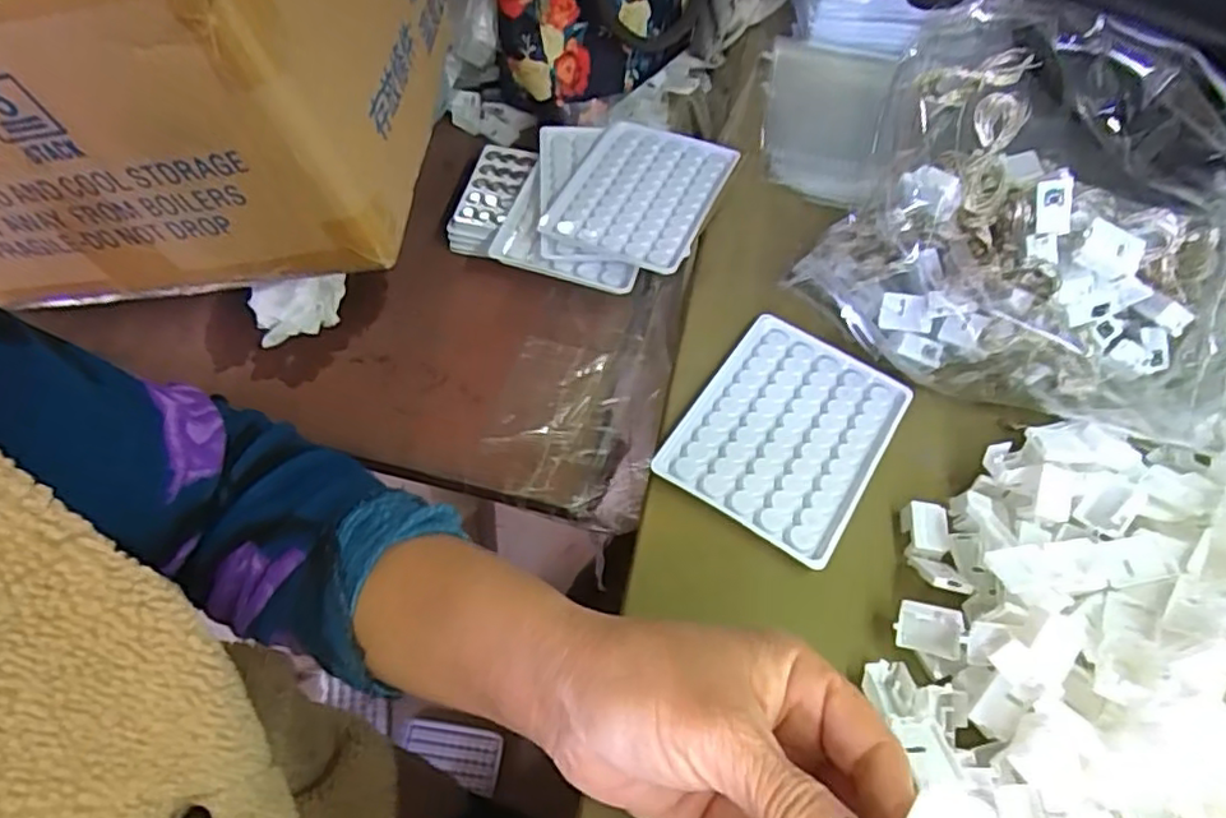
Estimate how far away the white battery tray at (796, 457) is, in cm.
38.7
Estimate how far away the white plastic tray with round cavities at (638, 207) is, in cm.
49.1
